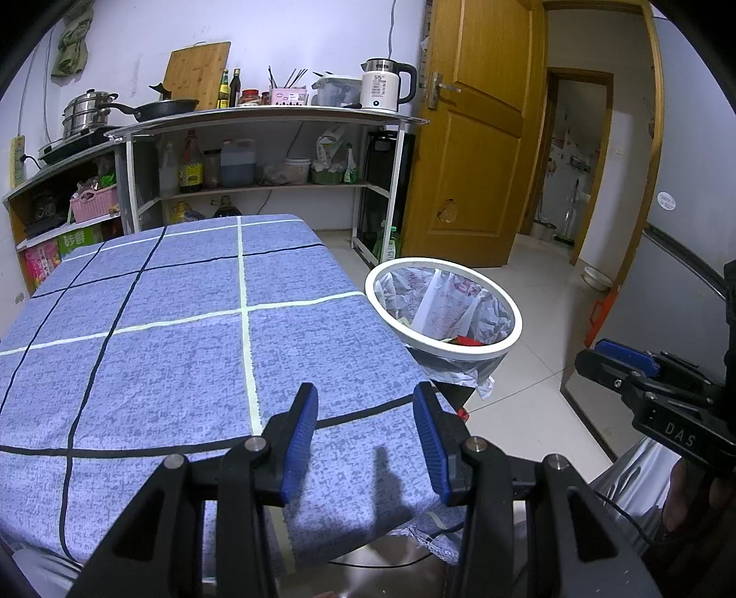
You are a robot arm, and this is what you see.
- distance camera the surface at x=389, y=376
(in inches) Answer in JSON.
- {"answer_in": 9.2}
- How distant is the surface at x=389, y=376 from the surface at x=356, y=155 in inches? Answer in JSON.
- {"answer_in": 52.6}
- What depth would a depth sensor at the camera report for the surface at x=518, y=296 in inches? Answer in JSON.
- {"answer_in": 52.2}
